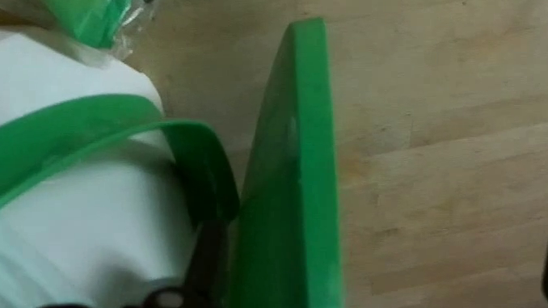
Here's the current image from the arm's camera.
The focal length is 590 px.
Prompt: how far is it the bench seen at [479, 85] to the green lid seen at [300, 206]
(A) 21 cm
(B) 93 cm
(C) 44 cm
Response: (A) 21 cm

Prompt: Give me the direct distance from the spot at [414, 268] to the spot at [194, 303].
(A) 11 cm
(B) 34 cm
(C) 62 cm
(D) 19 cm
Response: (B) 34 cm

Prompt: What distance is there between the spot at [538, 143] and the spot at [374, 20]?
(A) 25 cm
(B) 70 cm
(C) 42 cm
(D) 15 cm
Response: (D) 15 cm

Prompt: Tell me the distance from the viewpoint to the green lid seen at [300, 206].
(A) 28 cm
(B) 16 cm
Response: (B) 16 cm

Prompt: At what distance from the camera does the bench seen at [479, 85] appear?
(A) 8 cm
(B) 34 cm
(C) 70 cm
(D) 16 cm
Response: (B) 34 cm

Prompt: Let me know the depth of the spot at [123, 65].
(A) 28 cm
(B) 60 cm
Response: (A) 28 cm

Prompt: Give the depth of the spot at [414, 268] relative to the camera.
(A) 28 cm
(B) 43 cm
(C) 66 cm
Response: (B) 43 cm

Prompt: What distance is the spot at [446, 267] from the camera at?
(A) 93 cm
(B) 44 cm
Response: (B) 44 cm

